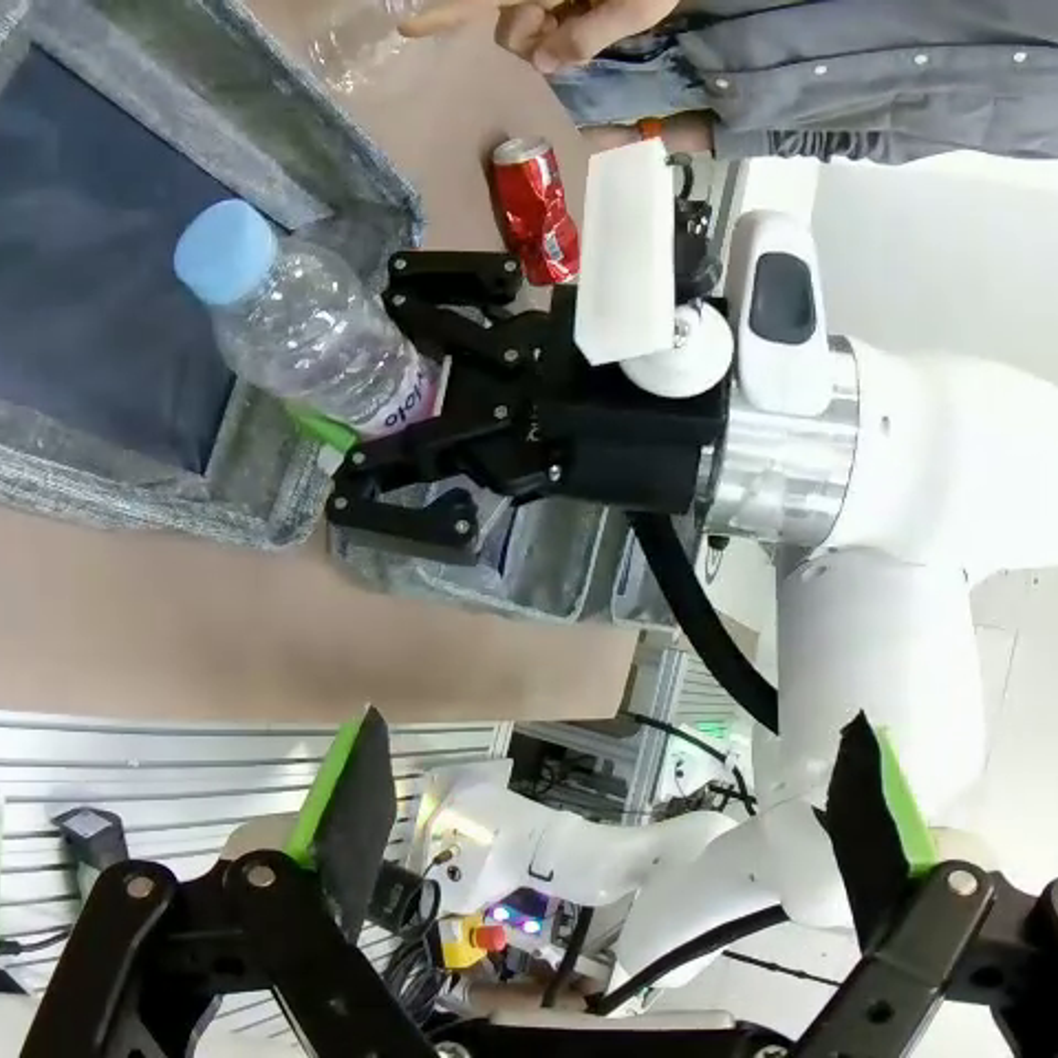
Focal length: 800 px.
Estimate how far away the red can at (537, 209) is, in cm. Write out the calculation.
Physical size ≈ 5.4 cm
Opposite edges: (502, 219), (564, 203)
Apparent size = √((564 − 502)² + (219 − 203)²) = 64 px
Depth = focal length × physical size / apparent size = 800 × 5.4 / 64 = 67.5 cm
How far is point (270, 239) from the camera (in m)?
0.232
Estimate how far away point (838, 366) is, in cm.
27.8
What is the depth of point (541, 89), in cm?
66.4
